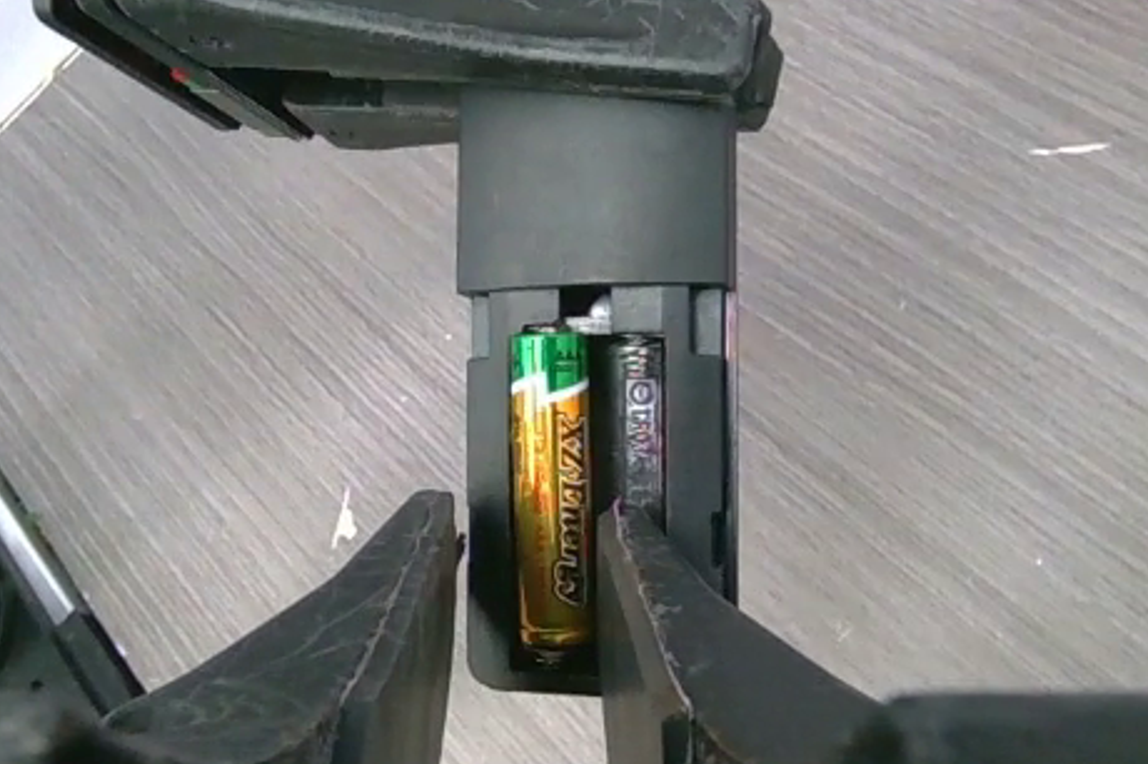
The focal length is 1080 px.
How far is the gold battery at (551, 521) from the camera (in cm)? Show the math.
Real size ≈ 4.4 cm
Edge pixels: (546, 328), (555, 662)
Size in pixels = √((555 - 546)² + (662 - 328)²) = 334 px
Distance from the camera = focal length × real size / size in pixels = 1080 × 4.4 / 334 = 14.2 cm
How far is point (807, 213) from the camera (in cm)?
39.6
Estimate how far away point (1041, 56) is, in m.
0.388
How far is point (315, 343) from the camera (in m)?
0.445
